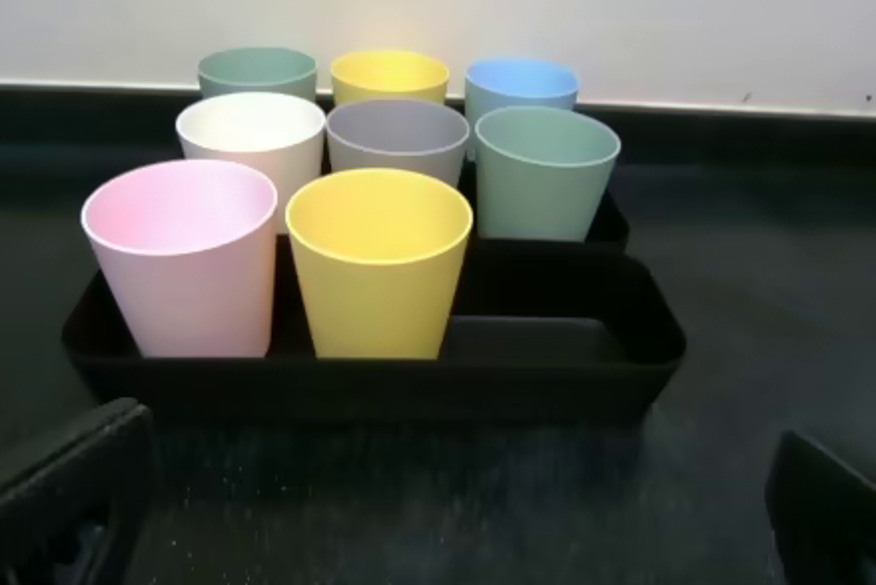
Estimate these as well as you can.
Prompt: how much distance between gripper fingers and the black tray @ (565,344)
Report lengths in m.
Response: It's 0.253 m.

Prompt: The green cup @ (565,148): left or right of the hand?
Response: My answer: right.

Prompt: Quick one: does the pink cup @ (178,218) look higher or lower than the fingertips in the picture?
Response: The pink cup @ (178,218) is higher in the picture.

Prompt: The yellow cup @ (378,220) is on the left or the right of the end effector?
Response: My answer: left.

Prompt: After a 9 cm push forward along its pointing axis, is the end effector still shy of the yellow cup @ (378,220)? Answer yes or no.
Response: Yes.

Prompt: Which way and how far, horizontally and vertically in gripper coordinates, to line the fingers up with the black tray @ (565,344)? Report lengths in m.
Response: Aligning the claw with the black tray @ (565,344) in the gripper frame takes 0.058 m right and 0.120 m down.

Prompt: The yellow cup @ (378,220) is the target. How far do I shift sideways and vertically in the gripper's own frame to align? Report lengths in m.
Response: It's 0.036 m left and 0.044 m down in the gripper's frame.

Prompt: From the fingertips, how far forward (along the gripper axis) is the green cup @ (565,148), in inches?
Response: The green cup @ (565,148) is 11.9 in ahead.

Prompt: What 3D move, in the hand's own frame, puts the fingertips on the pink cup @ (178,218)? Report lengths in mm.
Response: The fingertips will meet the pink cup @ (178,218) after a gripper-frame move of 125 mm left, 41 mm down and 188 mm forward.

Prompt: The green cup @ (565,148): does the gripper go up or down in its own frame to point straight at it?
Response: In the gripper's frame, pointing straight at the green cup @ (565,148) requires the gripper to move down.

